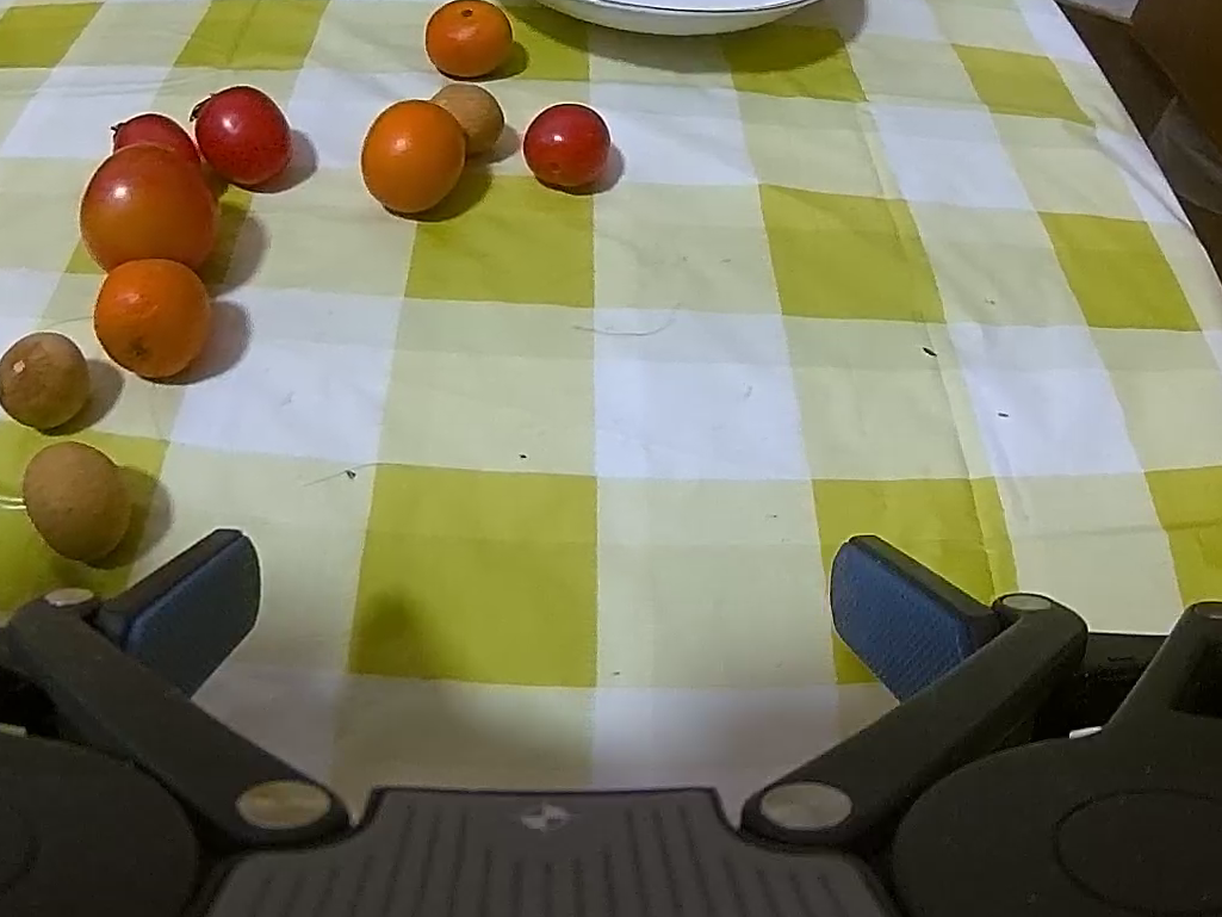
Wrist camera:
Is the breadth of the round fruit at <413, 144> smaller than 20 mm? True or false?
false
Along the viewing direction, how far away is the round fruit at <413, 144>?
269 mm
How much distance lies between the large tomato at <148, 204> and the round fruit at <413, 144>, point to point?
83 mm
At what distance from the camera does the large tomato at <148, 204> appear?
231 mm
